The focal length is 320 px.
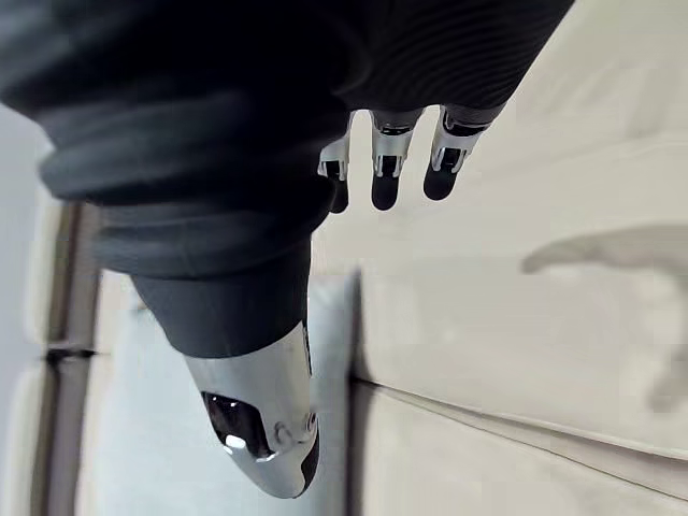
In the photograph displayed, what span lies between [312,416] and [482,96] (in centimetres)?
9.1

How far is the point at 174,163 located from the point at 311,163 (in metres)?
0.021

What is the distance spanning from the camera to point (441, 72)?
2.58 inches

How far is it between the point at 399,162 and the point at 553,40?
8.84 inches

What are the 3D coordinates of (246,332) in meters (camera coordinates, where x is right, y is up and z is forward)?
(-0.017, -0.012, 0.063)

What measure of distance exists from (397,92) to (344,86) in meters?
0.021

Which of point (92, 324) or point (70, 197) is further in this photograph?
point (92, 324)

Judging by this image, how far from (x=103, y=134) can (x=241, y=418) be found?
5.9cm

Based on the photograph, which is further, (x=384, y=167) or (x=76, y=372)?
(x=76, y=372)

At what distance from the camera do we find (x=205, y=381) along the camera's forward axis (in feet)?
0.224

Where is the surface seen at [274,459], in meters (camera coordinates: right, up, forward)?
(-0.015, -0.045, 0.078)

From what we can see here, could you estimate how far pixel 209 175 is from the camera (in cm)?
4.7

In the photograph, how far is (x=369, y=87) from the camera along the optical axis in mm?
64

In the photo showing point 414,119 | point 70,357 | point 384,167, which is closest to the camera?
point 414,119

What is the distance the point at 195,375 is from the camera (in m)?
0.070

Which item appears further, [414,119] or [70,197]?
[414,119]

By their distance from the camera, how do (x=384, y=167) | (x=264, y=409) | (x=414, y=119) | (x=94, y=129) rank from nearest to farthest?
1. (x=94, y=129)
2. (x=264, y=409)
3. (x=414, y=119)
4. (x=384, y=167)

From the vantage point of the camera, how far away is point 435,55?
2.39 inches

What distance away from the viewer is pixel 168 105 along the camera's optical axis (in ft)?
0.137

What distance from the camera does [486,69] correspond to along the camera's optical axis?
69mm

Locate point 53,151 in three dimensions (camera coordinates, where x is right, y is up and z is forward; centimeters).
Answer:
(-4.4, 1.9, 5.0)

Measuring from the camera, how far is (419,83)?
0.067 m
